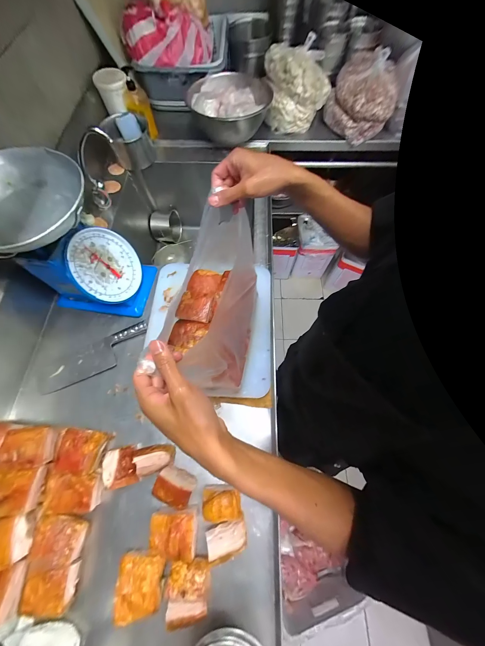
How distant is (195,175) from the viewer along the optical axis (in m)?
1.006

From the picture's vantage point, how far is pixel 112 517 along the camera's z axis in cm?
51.4

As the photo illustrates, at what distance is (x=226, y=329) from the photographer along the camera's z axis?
1.456 feet

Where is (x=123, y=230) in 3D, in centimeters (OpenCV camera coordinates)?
(-53.9, -41.6, 104.1)

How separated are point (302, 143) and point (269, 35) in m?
0.474

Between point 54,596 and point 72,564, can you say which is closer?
point 54,596

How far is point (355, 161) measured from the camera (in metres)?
1.066

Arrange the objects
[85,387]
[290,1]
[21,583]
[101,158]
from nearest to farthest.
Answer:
1. [21,583]
2. [85,387]
3. [101,158]
4. [290,1]

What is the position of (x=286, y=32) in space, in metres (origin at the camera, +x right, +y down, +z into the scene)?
(0.189, -1.260, 0.999)

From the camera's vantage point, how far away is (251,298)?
1.887ft

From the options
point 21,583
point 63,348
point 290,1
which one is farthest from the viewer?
point 290,1

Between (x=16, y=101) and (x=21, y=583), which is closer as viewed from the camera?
(x=21, y=583)

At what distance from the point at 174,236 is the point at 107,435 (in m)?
0.998

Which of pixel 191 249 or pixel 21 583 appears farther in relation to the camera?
pixel 191 249

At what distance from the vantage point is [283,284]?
5.431 ft

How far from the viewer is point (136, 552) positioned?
471mm

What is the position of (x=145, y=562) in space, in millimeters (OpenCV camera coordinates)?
(-186, 460, 441)

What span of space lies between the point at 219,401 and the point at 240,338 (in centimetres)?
19.6

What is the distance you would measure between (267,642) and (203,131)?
56.69 inches

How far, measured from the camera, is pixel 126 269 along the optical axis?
0.671 meters

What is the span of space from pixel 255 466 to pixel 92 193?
3.210ft

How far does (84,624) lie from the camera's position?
445 millimetres

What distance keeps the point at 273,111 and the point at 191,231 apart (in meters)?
0.621
